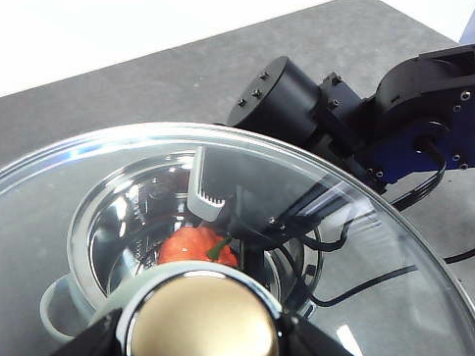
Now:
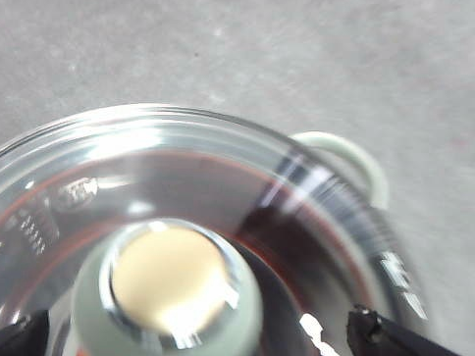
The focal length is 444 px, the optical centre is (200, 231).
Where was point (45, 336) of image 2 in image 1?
on the gripper
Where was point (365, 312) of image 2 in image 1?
on the gripper
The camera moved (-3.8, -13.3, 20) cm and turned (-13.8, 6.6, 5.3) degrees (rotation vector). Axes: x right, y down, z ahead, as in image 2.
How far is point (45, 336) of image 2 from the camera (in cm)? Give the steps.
Match in image 1: it moves with the camera, so can't triangulate
Depth by eye ≈ 12.7 cm
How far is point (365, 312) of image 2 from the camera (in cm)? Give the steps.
Match in image 1: it moves with the camera, so can't triangulate
Depth by eye ≈ 12.7 cm
